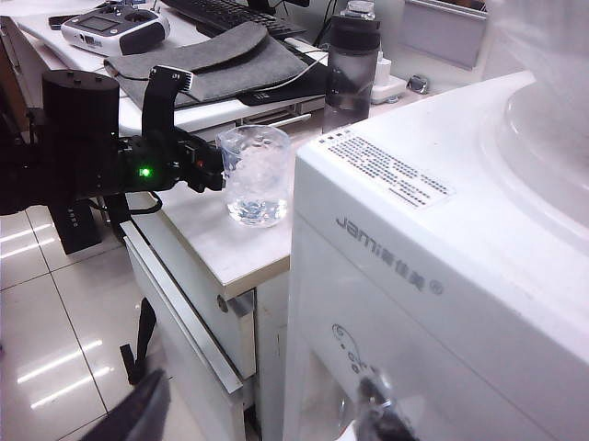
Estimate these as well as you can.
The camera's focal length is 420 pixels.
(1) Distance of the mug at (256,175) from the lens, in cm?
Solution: 45.2cm, roughly.
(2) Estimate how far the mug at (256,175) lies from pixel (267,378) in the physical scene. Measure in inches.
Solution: That's roughly 11.0in.
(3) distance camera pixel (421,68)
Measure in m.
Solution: About 0.852m.
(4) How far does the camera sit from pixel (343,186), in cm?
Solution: That's 21.4cm.
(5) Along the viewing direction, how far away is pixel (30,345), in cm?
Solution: Around 119.7cm.
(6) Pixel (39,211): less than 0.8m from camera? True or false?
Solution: false
